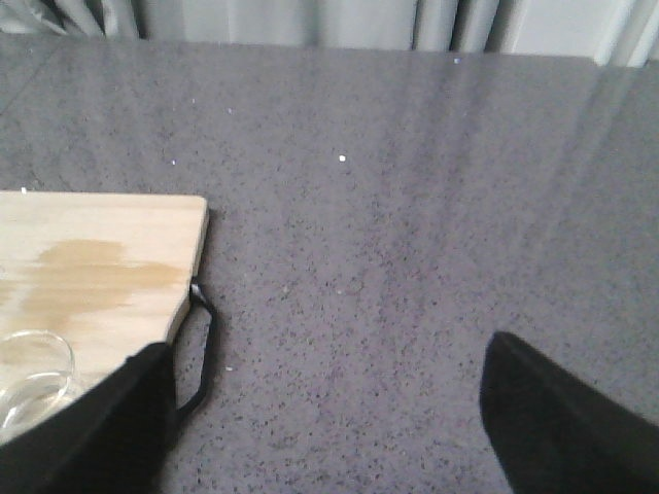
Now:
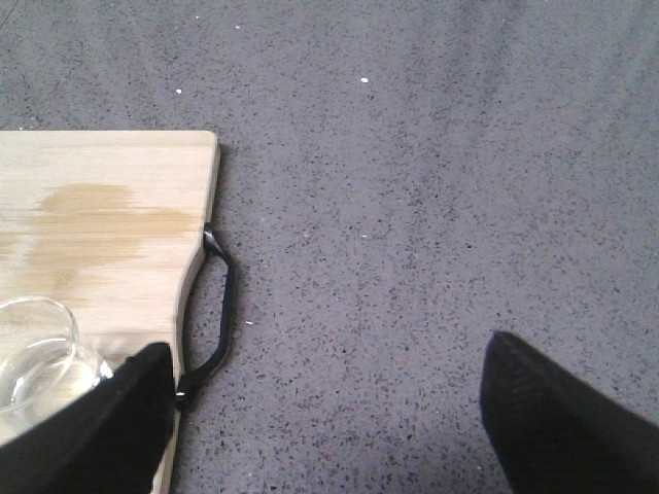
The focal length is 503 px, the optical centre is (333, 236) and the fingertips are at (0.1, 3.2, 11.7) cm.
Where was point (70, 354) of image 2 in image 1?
[61, 389]
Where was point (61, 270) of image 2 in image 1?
[54, 315]
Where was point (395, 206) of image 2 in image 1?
[368, 266]
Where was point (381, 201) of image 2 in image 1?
[355, 261]
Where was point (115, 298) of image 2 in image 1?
[104, 342]
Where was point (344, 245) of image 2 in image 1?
[320, 299]
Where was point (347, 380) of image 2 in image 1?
[320, 422]
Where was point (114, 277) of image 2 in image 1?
[104, 323]
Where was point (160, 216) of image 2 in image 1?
[150, 269]
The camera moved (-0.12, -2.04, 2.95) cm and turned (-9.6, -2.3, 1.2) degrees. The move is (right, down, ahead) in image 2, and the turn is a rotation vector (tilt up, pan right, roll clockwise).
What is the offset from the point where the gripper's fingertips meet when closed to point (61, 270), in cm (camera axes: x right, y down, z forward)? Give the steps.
Match in image 1: (54, 315)
Lens distortion: small
With the camera's turn undone = (54, 315) rotated by (9.6, 2.3, -1.2) degrees = (84, 235)
Disparity in y = 235 − 270 = -35 px
Pixels from centre = 235 − 236 = -1 px
Depth = (focal length × move down − pixels from centre × move ahead) / disparity = (503 × (-2.04) − (-1) × 2.95) / (-35) = (-1026.12 − (-2.95)) / (-35) = -1023.17 / (-35) = 29.2 cm
Right of the camera ≈ -15.6 cm
Down from the camera ≈ 2.0 cm
Offset = (right, down, depth) − fingertips = (-15.6, 2.0, 29.2) − (0.1, 3.2, 11.7) = (-15.7, -1.2, 17.5) cm
Would the fingertips close on that exact spot? no
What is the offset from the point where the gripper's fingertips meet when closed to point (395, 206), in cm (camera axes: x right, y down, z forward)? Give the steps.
Match in image 1: (368, 266)
Lens distortion: small
With the camera's turn undone = (368, 266) rotated by (9.6, 2.3, -1.2) degrees = (388, 180)
Disparity in y = 180 − 206 = -26 px
Pixels from centre = 180 − 236 = -56 px
Depth = (focal length × move down − pixels from centre × move ahead) / disparity = (503 × (-2.04) − (-56) × 2.95) / (-26) = (-1026.12 − (-165.2)) / (-26) = -860.92 / (-26) = 33.1 cm
Right of the camera = (x − centre x) × depth / focal length = (395 − 333) × 33.1 / 503 = 4.1 cm
Down from the camera = (y − centre y) × depth / focal length = (206 − 236) × 33.1 / 503 = -2.0 cm
Offset = (right, down, depth) − fingertips = (4.1, -2.0, 33.1) − (0.1, 3.2, 11.7) = (4.0, -5.2, 21.4) cm
Would the fingertips close on that exact spot? no
